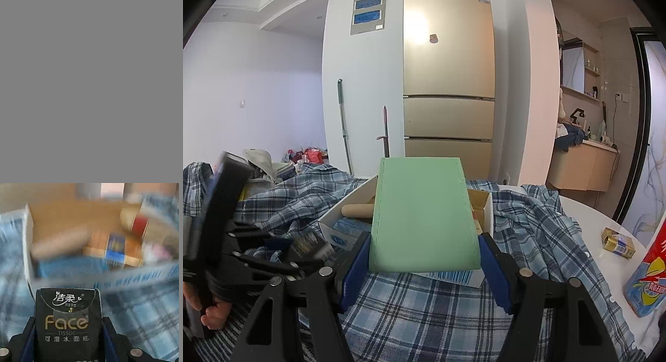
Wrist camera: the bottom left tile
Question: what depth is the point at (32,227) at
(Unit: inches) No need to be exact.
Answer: 11 inches

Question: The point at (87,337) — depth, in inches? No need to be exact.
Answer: 4 inches

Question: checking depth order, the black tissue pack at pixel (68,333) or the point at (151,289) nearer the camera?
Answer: the black tissue pack at pixel (68,333)

